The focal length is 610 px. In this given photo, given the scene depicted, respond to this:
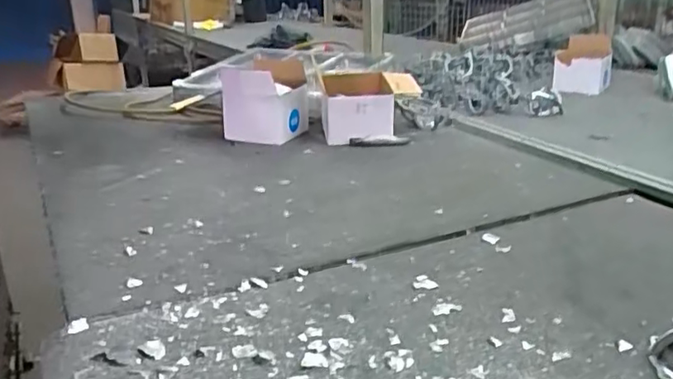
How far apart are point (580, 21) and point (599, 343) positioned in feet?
5.171

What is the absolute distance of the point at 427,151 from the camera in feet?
3.582

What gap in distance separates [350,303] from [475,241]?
0.211 m

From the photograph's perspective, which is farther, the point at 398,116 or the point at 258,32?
the point at 258,32

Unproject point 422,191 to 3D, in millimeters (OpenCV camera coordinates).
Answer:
(128, 3, 897)

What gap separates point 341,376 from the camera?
50.7 cm

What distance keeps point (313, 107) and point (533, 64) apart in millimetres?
960

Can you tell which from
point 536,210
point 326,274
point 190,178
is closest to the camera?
point 326,274

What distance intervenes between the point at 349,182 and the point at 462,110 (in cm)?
52.4

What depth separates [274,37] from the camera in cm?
240.7

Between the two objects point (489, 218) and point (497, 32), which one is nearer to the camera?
point (489, 218)

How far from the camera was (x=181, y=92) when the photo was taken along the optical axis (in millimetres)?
1391

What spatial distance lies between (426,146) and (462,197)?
279 mm

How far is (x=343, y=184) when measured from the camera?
0.926m

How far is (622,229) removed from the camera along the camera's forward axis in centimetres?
78.0

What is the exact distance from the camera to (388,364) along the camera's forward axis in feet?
1.704

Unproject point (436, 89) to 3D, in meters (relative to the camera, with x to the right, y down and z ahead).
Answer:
(0.233, -0.231, 1.402)

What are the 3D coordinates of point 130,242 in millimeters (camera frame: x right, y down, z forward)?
(-251, 65, 736)

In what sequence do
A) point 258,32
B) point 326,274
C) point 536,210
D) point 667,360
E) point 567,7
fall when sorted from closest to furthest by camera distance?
1. point 667,360
2. point 326,274
3. point 536,210
4. point 567,7
5. point 258,32

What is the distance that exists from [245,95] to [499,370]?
0.729 metres

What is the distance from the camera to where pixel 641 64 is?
5.969ft

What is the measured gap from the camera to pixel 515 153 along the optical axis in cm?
103.9

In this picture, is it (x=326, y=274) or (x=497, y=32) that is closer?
(x=326, y=274)
